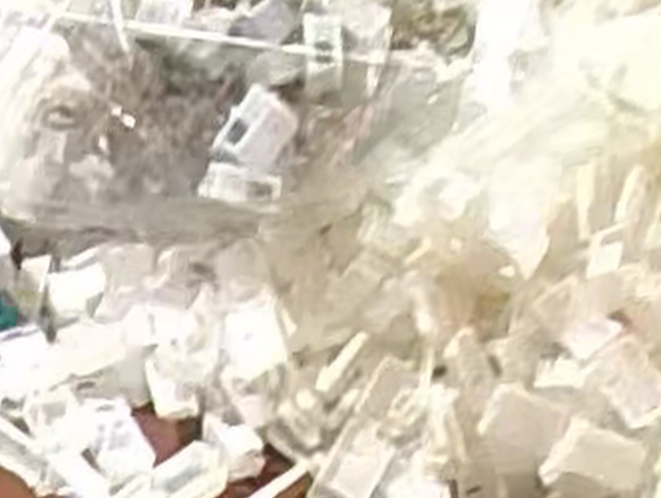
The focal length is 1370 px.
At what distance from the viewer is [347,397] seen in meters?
0.510

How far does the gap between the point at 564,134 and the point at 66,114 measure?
0.195 m

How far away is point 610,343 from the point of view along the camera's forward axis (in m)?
0.491

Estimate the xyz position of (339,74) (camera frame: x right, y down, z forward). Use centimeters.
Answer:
(0.3, -6.7, 54.1)

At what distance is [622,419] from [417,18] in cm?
19.3

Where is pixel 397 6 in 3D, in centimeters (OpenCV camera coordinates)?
(2.7, -10.0, 58.6)

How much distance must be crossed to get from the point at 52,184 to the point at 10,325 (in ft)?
0.217

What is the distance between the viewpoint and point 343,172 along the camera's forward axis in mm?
527

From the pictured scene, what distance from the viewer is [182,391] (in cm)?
51.6

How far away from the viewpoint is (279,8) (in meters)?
0.546

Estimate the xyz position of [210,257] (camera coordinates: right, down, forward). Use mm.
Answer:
(-47, 3, 542)

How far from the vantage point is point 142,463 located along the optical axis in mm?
493

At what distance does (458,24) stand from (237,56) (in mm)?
93

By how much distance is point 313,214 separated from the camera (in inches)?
20.94

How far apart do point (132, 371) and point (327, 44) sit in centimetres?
14.4

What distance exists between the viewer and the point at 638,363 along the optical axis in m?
0.490

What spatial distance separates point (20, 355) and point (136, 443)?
0.059m

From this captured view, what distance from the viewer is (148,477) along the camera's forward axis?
486 mm
